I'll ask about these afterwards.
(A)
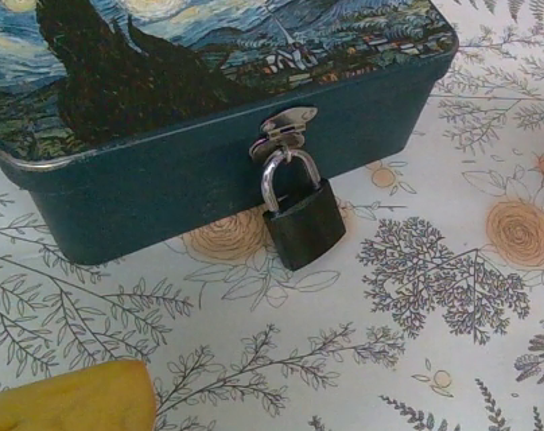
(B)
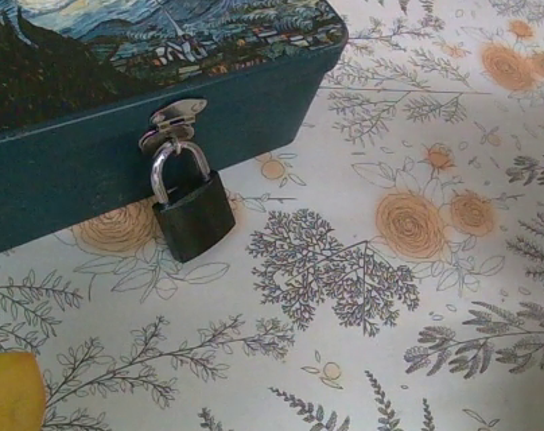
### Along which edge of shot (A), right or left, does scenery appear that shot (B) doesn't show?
Left.

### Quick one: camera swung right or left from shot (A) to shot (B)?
Right.

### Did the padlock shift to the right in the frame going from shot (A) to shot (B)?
No.

